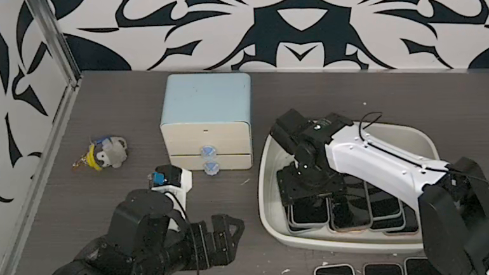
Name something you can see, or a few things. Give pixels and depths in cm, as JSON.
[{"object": "small plush toy keychain", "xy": [108, 150], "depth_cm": 101.4}]
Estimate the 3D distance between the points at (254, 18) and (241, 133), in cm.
34.0
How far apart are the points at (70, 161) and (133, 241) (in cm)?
59.5
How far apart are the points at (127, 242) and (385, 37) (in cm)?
85.7
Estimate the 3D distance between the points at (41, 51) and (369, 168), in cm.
86.7
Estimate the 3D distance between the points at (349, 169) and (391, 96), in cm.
60.2
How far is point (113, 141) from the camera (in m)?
1.021
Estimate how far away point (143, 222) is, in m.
0.537
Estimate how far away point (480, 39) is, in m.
1.188
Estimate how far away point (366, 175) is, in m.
0.670
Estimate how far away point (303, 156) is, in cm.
74.0
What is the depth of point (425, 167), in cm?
61.0
